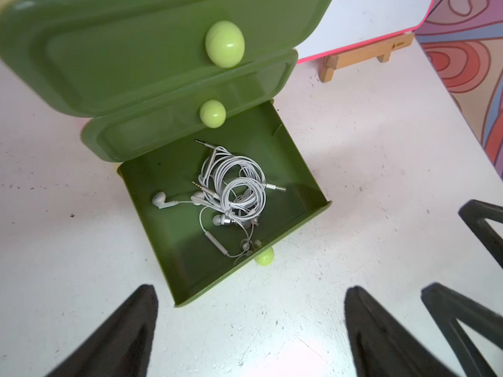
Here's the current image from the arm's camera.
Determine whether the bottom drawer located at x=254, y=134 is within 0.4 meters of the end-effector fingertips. Yep
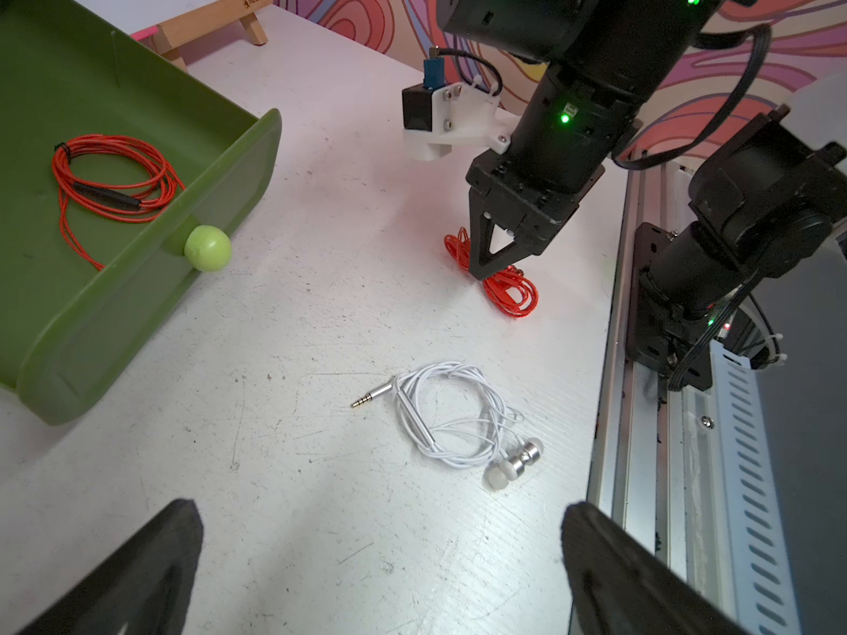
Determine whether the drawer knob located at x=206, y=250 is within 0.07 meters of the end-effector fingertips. Nope
